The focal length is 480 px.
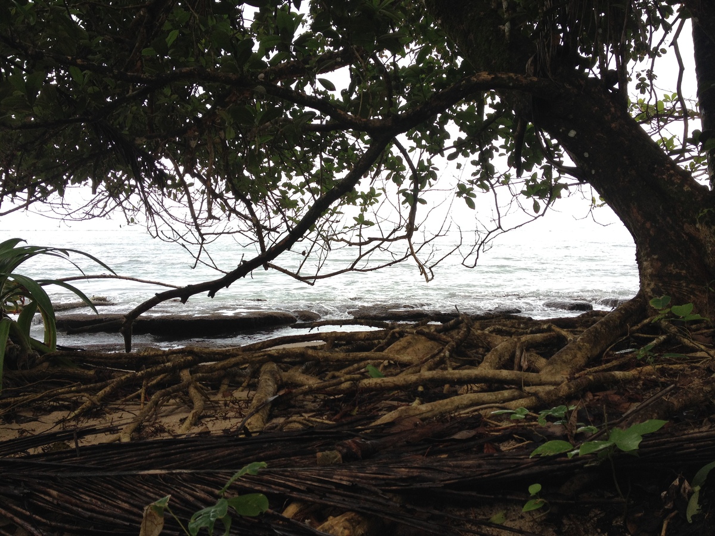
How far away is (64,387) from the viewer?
2904mm

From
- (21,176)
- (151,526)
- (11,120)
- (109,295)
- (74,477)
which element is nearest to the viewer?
(151,526)

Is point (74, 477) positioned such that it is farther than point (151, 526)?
Yes

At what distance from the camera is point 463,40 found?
340 cm

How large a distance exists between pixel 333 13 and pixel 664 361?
2378 millimetres

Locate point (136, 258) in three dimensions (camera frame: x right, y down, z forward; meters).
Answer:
(-10.23, -0.43, 22.44)

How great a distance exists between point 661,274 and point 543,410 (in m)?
1.39

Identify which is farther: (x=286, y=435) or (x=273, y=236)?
(x=273, y=236)

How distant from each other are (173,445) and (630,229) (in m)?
2.93

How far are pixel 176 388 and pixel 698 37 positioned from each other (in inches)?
163

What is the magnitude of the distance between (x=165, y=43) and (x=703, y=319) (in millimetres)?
3366

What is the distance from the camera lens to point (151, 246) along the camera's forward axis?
2923 cm

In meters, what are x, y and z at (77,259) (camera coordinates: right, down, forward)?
(-13.02, -0.37, 22.53)

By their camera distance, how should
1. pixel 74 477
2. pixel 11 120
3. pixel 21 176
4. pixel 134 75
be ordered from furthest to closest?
pixel 21 176
pixel 11 120
pixel 134 75
pixel 74 477

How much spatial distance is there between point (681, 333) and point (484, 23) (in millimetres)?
2323

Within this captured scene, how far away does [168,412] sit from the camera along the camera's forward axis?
2.66 meters

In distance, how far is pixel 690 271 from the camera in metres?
2.84

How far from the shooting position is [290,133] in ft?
9.90

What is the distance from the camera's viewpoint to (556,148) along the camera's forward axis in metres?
4.41

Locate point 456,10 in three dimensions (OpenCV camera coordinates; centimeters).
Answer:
(69, -179, 336)

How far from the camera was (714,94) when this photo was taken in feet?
10.6

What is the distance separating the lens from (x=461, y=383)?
2518 millimetres

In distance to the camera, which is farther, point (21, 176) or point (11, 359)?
point (21, 176)
